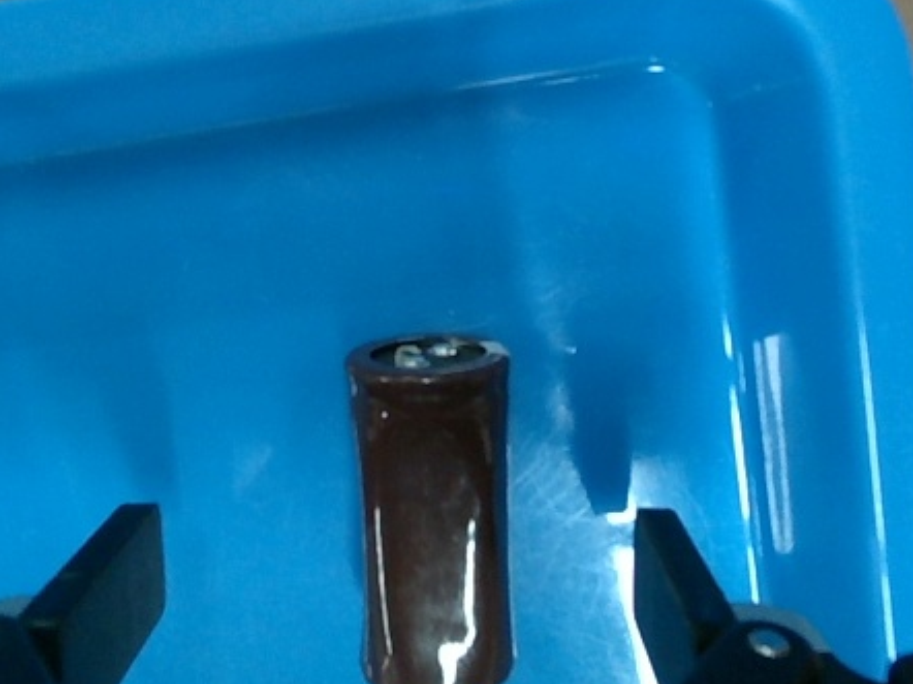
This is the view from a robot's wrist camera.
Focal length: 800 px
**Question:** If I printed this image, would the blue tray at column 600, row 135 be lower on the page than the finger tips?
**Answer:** no

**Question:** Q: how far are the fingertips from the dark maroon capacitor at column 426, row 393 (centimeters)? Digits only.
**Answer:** 5

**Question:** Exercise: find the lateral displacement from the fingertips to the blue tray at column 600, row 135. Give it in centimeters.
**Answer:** right 4

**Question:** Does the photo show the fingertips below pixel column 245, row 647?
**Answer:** no

